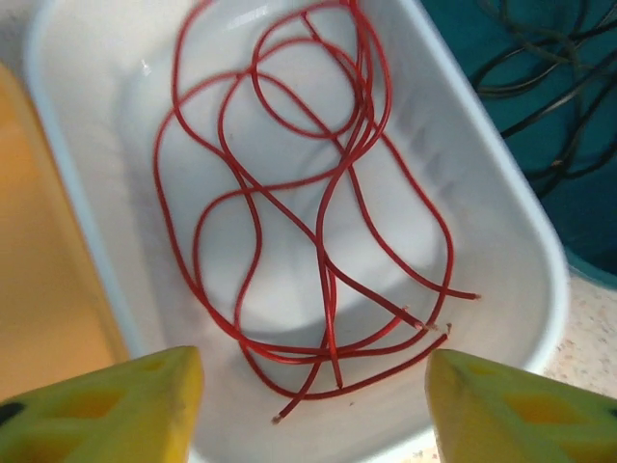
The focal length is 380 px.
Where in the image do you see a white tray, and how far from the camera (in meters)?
(540,251), 0.139 meters

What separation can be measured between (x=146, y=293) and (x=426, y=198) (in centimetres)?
14.6

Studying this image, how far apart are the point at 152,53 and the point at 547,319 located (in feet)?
0.783

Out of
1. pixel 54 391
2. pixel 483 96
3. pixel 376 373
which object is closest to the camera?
pixel 54 391

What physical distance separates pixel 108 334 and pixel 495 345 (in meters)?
0.154

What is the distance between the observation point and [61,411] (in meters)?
0.064

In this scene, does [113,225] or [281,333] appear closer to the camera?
[113,225]

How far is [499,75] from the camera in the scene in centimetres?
21.8

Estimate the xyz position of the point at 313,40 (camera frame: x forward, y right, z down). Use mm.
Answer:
(217, 3, -111)

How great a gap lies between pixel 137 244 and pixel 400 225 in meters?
0.133

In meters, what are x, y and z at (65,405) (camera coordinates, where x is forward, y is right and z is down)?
(0.066, -0.043, 0.031)

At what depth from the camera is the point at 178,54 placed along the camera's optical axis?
22.3cm

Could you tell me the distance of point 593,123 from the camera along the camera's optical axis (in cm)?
21.2

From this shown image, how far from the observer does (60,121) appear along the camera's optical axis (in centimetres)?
16.1

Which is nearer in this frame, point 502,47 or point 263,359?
point 263,359

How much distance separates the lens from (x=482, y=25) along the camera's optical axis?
0.731 ft

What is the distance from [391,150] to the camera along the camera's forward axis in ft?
0.682

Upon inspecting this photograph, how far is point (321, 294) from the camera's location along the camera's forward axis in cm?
20.0
